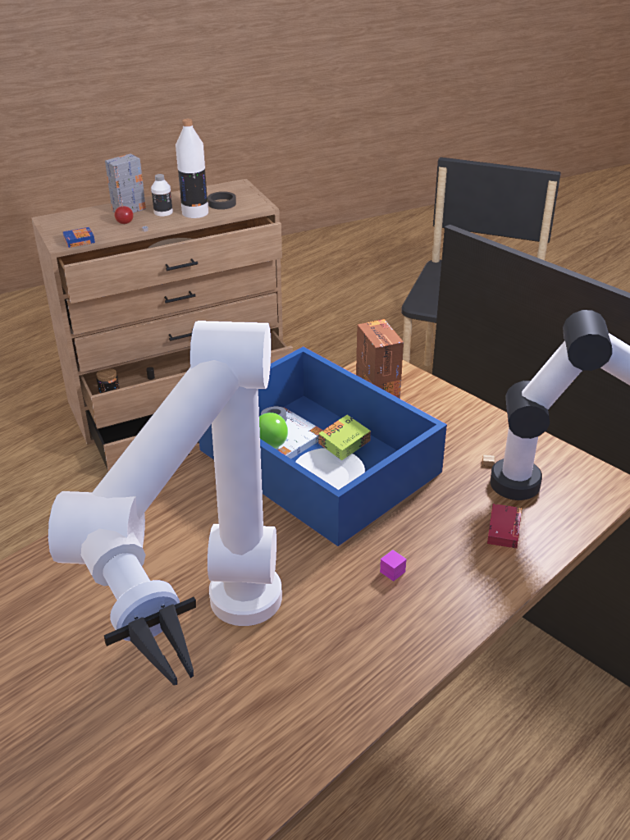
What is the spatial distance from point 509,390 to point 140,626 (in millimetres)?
913

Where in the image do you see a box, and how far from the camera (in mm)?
(344, 437), 1864 mm

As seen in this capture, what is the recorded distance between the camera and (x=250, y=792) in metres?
1.30

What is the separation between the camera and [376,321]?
2.00 m

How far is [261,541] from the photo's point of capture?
1.48m

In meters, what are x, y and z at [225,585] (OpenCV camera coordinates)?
(-0.148, 0.274, 1.533)

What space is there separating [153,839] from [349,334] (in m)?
2.85

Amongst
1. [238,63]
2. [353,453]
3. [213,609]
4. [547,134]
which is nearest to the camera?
[213,609]

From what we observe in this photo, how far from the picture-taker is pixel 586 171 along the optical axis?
532.4 centimetres

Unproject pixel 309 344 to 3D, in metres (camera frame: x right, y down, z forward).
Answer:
(-0.022, -0.312, 3.843)

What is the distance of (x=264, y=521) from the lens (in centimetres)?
174.3

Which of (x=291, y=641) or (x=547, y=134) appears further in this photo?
(x=547, y=134)

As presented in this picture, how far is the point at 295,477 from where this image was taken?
1692 mm

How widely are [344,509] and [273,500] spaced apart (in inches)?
7.52

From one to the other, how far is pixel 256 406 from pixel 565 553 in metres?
0.68

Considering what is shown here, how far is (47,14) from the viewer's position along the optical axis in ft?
12.02

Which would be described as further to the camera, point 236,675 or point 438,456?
point 438,456

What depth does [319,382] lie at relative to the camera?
6.575 feet
